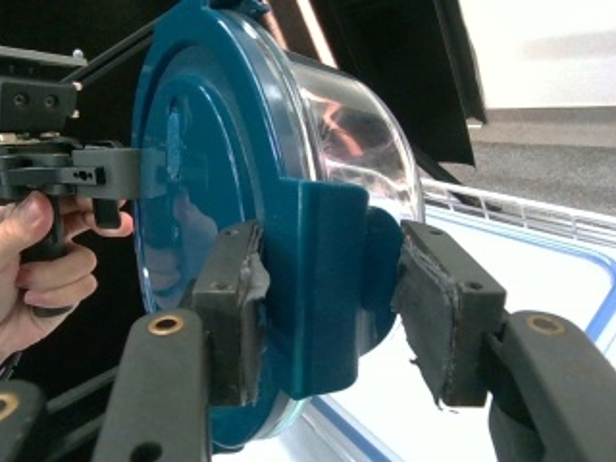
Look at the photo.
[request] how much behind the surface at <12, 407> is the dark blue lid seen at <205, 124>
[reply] 76 mm, approximately.
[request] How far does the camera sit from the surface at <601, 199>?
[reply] 1426 mm.
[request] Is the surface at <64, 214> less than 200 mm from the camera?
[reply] No.
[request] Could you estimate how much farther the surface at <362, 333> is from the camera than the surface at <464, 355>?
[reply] It's 32 mm deeper.
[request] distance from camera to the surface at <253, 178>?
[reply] Approximately 97 mm.
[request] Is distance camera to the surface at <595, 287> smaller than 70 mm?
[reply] No.
